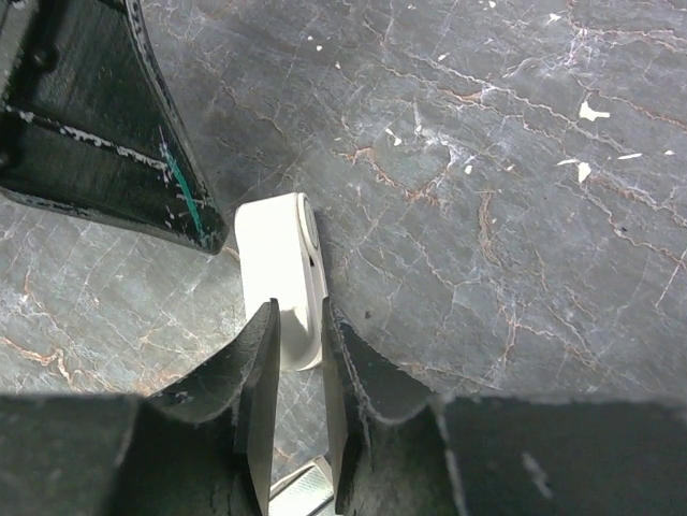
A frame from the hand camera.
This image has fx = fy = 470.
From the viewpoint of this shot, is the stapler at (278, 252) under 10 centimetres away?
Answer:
no
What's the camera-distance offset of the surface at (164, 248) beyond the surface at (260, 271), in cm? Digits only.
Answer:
3.9
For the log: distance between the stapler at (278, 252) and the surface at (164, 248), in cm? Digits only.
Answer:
6.8
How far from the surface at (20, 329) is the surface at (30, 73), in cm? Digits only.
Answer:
13.3
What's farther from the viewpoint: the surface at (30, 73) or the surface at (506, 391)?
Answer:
surface at (506, 391)
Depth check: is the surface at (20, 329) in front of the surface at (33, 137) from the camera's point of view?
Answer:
no
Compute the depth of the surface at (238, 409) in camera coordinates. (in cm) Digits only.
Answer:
6.8
